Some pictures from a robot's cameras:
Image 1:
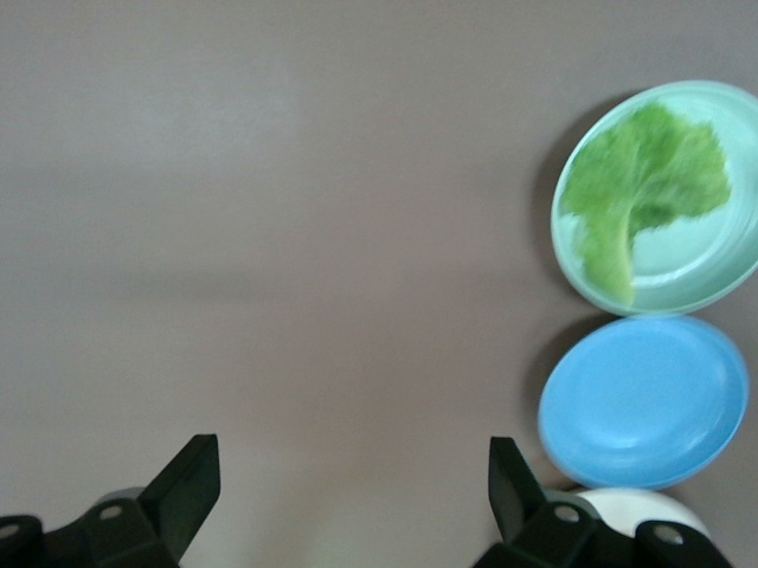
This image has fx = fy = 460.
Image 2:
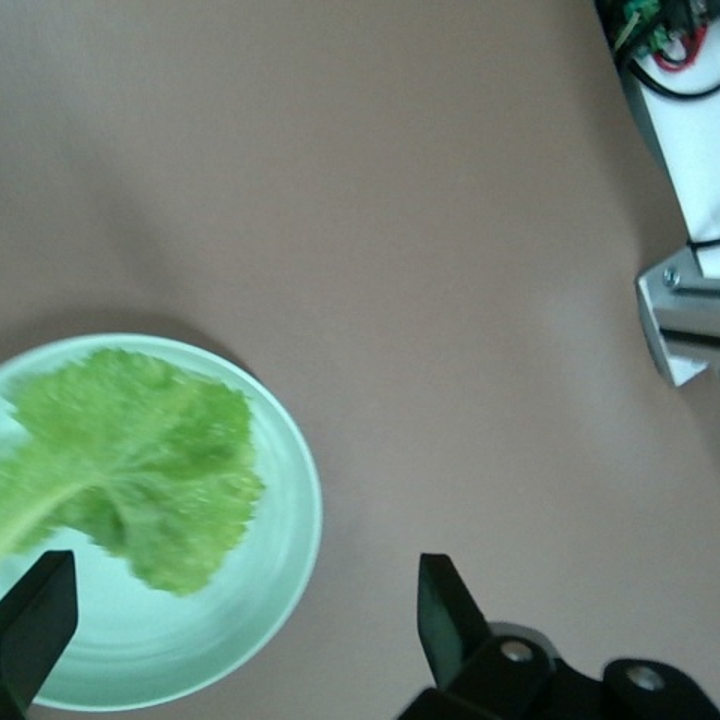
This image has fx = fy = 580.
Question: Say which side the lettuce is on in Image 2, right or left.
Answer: left

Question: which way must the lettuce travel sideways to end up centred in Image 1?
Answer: left

